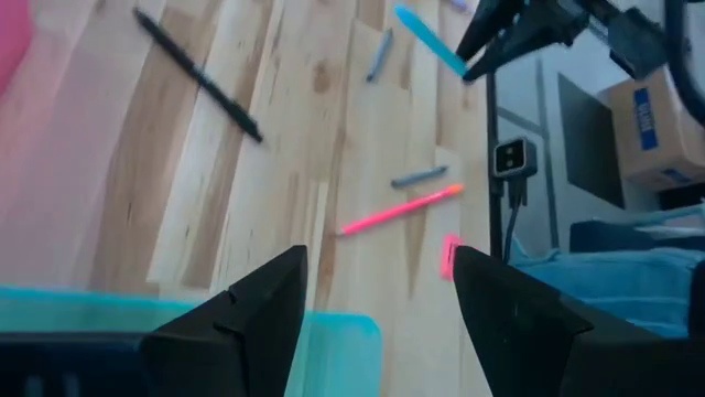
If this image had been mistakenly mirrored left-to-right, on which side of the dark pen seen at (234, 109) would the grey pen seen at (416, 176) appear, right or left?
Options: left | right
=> left
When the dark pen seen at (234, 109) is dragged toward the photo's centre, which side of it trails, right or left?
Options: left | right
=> left
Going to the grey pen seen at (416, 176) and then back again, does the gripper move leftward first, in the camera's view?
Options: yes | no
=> no
